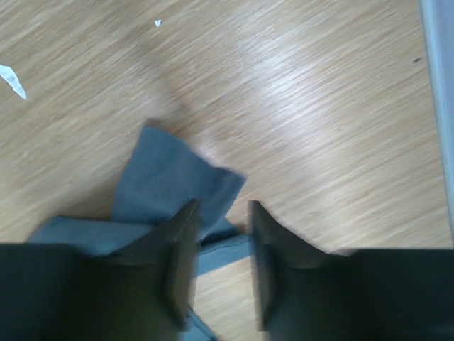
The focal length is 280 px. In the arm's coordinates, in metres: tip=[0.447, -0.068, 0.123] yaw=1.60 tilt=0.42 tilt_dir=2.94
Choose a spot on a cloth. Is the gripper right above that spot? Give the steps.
Cloth: at (164, 175)
Spot straight below the gripper: (212, 136)
Offset right in the picture: about -0.043 m
Offset up in the picture: about -0.032 m
Picture right, in the arm's axes = (cos(yaw), sin(yaw)) = (cos(1.60), sin(1.60)) = (-0.029, 1.000)
Picture up, in the arm's axes = (-sin(yaw), cos(yaw)) = (-1.000, -0.029)
Move = offset right * picture right + offset up * picture up = -0.043 * (-0.029, 1.000) + (-0.032) * (-1.000, -0.029) = (0.033, -0.042) m
New position = tip + move = (0.447, -0.068) + (0.033, -0.042) = (0.480, -0.110) m
Length of the move = sqrt(0.033^2 + (-0.042)^2) = 0.053 m
Lined up (within 0.02 m)? 0.053 >= 0.02, so no
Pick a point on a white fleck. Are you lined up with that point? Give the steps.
White fleck: at (7, 72)
Spot straight below the gripper: (212, 136)
Offset right in the picture: about -0.150 m
Offset up in the picture: about 0.055 m
Picture right, in the arm's axes = (cos(yaw), sin(yaw)) = (cos(1.60), sin(1.60)) = (-0.029, 1.000)
Picture up, in the arm's axes = (-sin(yaw), cos(yaw)) = (-1.000, -0.029)
Move = offset right * picture right + offset up * picture up = -0.150 * (-0.029, 1.000) + 0.055 * (-1.000, -0.029) = (-0.051, -0.152) m
New position = tip + move = (0.447, -0.068) + (-0.051, -0.152) = (0.396, -0.220) m
Length of the move = sqrt((-0.051)^2 + (-0.152)^2) = 0.160 m
Lined up (within 0.02 m)? 0.160 >= 0.02, so no
